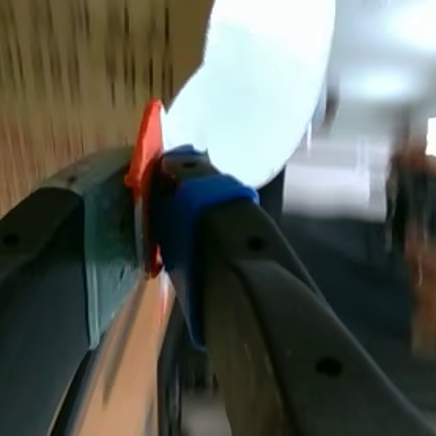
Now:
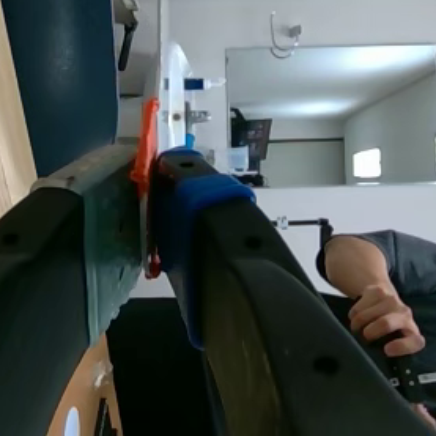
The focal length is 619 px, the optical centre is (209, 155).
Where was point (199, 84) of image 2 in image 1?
hidden
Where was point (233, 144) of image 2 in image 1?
hidden
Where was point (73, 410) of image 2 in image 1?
hidden
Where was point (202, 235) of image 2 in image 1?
on the gripper
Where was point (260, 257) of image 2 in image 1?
on the gripper
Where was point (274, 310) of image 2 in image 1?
on the gripper
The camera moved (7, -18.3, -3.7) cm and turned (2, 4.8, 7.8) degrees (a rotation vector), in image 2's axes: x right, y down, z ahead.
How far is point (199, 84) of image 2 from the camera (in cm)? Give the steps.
Same point in image 1: hidden, so can't triangulate
Depth ≈ 267.9 cm
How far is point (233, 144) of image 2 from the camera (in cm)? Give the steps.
Same point in image 1: hidden, so can't triangulate
Depth ≈ 282.1 cm
